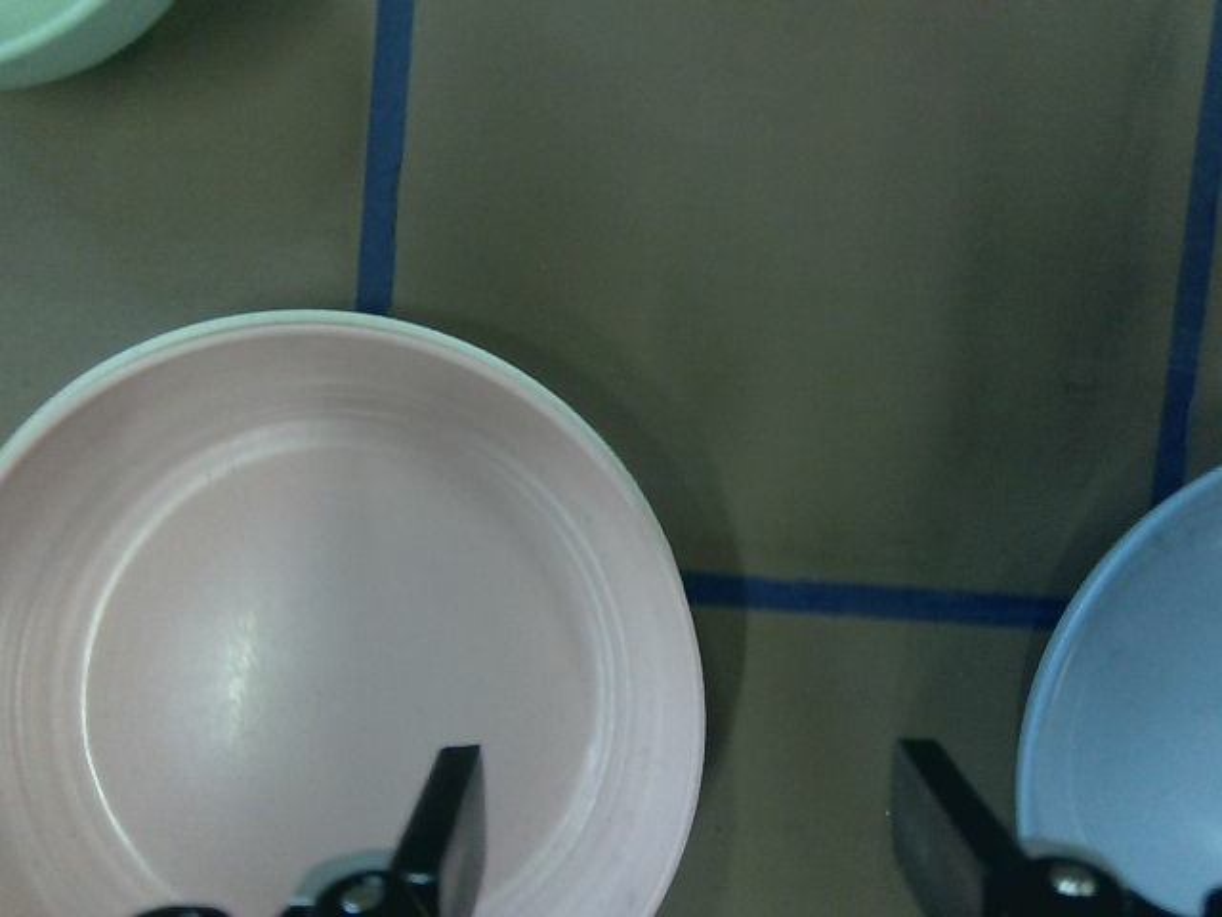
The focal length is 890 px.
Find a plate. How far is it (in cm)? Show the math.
Position in the image: (316, 549)
Edges: (351, 314), (351, 854)
Size in pixels = 854 − 314 = 540 px
True size ≈ 15.7 cm
Distance from the camera = focal length × true size ÷ size in pixels = 890 × 15.7 ÷ 540 = 25.9 cm
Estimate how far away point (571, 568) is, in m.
0.25
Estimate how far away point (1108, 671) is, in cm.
26.9
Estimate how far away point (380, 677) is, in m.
0.26
